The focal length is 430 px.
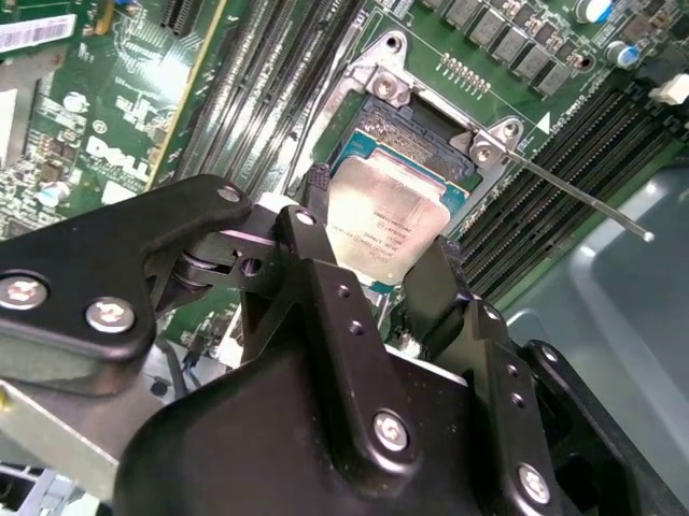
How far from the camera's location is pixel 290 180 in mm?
180

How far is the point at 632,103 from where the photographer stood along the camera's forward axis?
0.154 metres

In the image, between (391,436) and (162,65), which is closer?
(391,436)

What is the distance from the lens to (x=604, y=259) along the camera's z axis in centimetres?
18.2

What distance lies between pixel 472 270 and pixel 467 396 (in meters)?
0.117

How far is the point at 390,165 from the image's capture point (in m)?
0.140

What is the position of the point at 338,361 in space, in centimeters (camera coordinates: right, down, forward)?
(-0.1, 1.7, 6.9)

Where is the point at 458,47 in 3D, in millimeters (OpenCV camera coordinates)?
(41, -74, 150)

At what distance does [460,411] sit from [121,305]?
0.213 feet

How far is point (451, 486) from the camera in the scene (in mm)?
67

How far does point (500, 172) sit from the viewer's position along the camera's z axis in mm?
174

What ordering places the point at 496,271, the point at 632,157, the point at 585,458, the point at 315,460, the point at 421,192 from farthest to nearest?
the point at 496,271 > the point at 632,157 > the point at 421,192 > the point at 585,458 > the point at 315,460

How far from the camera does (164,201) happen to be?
0.091 meters

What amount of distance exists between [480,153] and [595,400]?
98mm

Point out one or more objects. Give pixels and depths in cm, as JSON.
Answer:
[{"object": "cpu", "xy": [384, 214], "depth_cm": 14.4}, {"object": "socket", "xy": [418, 124], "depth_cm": 16.4}]

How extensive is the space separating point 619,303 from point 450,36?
4.74 inches

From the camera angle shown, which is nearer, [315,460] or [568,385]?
[315,460]

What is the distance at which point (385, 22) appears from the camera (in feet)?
0.480
